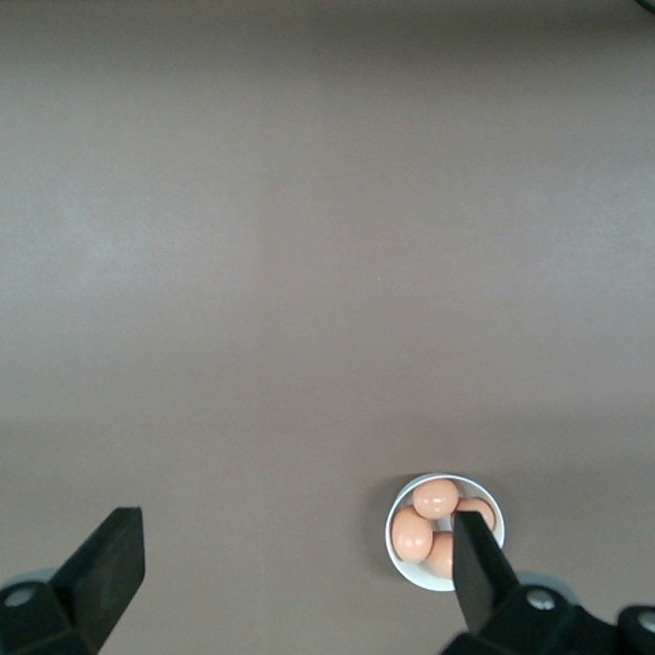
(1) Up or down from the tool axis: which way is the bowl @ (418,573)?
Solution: down
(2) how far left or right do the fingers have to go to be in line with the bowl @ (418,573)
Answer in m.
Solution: right 0.094 meters
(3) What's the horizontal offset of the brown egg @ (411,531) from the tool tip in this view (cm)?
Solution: right 8.7 centimeters
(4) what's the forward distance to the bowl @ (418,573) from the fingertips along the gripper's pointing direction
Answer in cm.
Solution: 33.5 centimeters
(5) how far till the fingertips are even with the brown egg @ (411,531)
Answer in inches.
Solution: 13.3 inches
